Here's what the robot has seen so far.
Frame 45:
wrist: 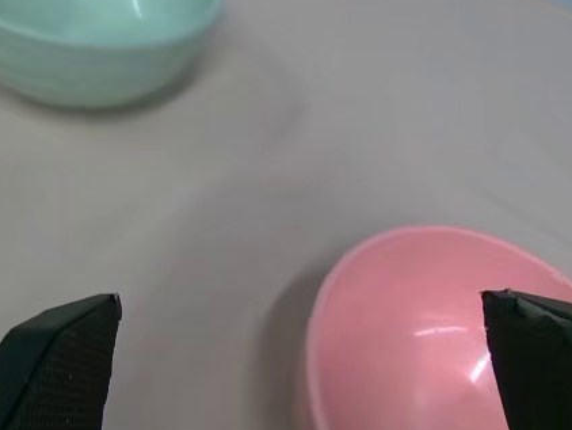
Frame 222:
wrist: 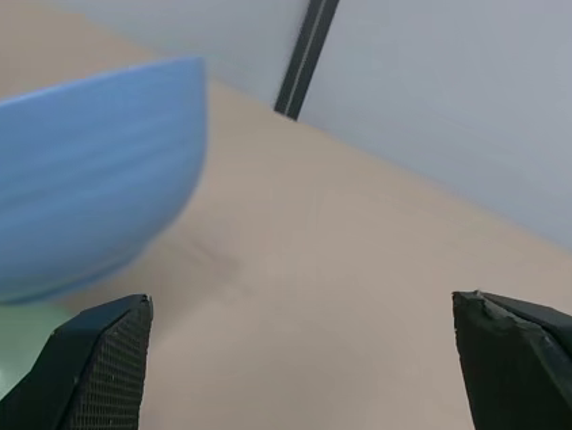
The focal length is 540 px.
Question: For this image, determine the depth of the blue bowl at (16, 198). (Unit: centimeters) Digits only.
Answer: 14.9

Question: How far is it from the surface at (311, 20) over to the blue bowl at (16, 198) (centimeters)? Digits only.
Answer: 81.7

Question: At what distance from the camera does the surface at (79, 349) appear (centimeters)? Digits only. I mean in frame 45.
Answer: 7.8

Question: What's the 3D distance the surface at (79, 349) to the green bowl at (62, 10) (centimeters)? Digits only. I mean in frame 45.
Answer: 27.6

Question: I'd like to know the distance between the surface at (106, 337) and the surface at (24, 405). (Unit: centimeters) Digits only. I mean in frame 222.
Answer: 1.5

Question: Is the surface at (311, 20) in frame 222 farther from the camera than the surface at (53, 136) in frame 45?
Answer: yes

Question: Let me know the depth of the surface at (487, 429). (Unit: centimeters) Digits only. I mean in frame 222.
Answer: 8.6

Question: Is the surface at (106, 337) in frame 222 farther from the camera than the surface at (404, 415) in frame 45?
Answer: no

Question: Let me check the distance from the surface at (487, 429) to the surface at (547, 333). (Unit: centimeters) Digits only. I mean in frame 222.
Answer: 2.2

